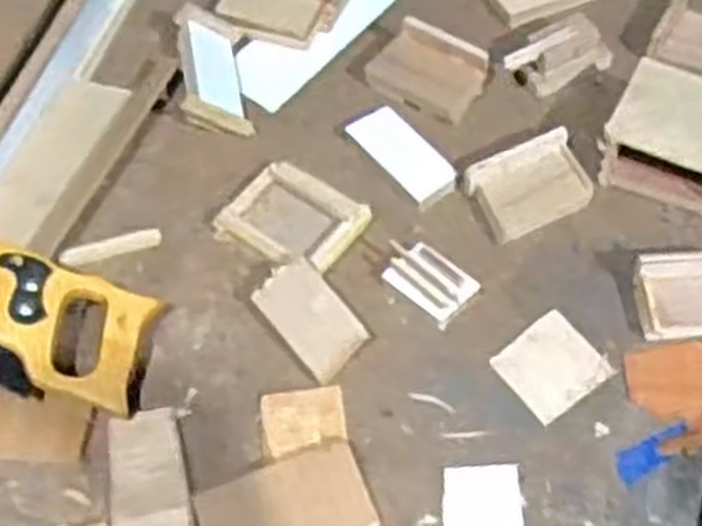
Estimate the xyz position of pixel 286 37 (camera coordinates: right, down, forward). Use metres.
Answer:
(-0.057, -0.203, 0.937)

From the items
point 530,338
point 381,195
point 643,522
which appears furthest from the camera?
point 381,195

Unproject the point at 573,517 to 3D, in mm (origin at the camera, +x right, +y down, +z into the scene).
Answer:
(154, 177, 704)

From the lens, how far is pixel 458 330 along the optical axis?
78.7 cm

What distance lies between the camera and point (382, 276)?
802 mm

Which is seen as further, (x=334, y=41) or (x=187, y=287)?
(x=334, y=41)

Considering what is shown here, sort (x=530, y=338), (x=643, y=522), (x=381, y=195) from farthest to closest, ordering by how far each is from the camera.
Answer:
(x=381, y=195) > (x=530, y=338) > (x=643, y=522)

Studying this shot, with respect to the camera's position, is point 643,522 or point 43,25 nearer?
point 643,522

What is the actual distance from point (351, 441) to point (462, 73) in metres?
0.343

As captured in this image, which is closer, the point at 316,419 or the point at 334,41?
the point at 316,419

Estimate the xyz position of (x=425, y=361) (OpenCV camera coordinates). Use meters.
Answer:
(0.056, 0.075, 0.776)

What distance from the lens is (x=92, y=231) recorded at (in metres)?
0.843

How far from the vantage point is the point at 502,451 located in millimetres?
735

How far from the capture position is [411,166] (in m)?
0.855

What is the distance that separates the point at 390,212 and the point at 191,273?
16.8 centimetres

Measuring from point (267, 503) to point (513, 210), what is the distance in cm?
29.9

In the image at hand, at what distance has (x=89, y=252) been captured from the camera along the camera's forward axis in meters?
0.829

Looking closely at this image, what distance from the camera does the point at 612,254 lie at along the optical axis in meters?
0.816

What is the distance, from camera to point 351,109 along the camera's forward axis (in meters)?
0.898

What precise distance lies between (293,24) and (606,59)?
0.284 m

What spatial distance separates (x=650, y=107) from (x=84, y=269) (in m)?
0.460

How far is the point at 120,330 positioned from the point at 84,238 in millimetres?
105

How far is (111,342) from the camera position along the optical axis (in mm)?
770
